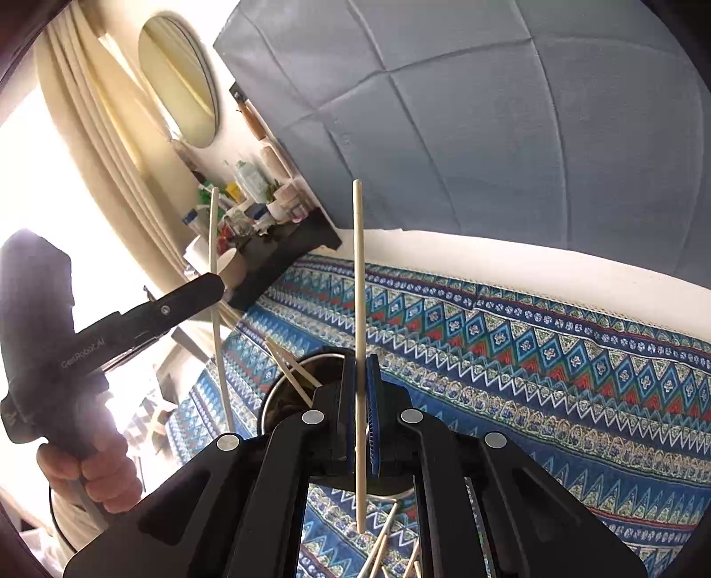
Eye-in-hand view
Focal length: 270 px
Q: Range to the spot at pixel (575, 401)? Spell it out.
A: two hundred eleven millimetres
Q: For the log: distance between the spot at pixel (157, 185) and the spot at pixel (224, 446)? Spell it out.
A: one thousand two hundred three millimetres
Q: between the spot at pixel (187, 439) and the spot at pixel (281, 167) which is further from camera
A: the spot at pixel (281, 167)
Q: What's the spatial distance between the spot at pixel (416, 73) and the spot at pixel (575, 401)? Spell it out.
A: four hundred forty-four millimetres
